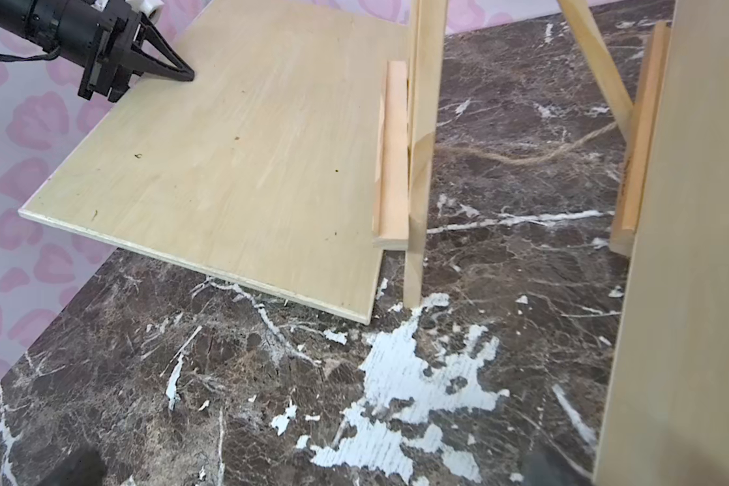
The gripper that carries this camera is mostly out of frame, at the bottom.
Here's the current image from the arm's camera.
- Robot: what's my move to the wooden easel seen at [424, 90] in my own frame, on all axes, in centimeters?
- Right: 5.9 centimetres, up: 4.2 centimetres, forward: 17.4 centimetres
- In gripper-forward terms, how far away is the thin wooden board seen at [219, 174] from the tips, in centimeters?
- 32.1 centimetres
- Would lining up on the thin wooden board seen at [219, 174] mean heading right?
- Nope
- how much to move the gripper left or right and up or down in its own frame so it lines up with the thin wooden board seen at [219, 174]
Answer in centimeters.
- Left: 8.6 centimetres, down: 5.8 centimetres
